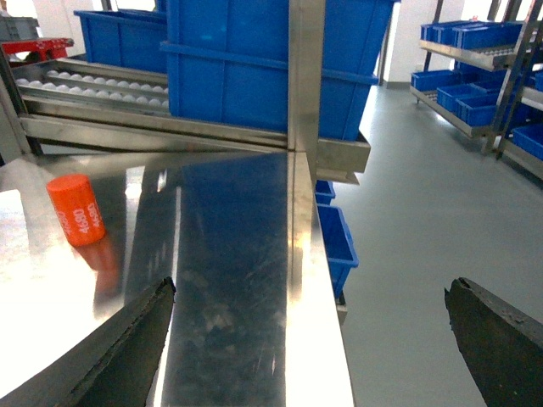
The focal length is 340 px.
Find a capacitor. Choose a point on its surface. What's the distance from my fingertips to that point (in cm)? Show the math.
Where the fingertips would meet: at (307, 287), depth ≈ 10.1 cm
Capacitor: at (77, 211), depth ≈ 41.8 cm
Forward = object depth − fingertip depth = 41.8 − 10.1 = 31.7 cm
Right of the fingertips ≈ -25.6 cm
Down from the fingertips ≈ -2.2 cm
Straight-line distance = √(forward² + right² + down²) = √(31.7² + (-25.6)² + (-2.2)²) = 40.8 cm
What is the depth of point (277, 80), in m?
0.75
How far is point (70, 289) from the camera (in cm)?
37.1
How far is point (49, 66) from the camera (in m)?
1.06
